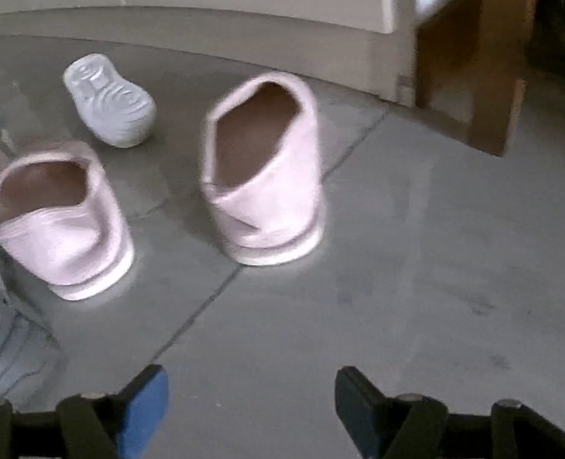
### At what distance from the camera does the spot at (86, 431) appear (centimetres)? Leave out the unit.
7.3

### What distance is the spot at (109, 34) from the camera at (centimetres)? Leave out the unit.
65.5

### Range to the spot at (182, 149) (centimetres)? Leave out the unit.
43.0

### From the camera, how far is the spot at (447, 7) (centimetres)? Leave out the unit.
40.9

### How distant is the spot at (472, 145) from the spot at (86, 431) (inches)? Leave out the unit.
15.2

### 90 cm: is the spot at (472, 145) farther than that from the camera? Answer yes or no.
no

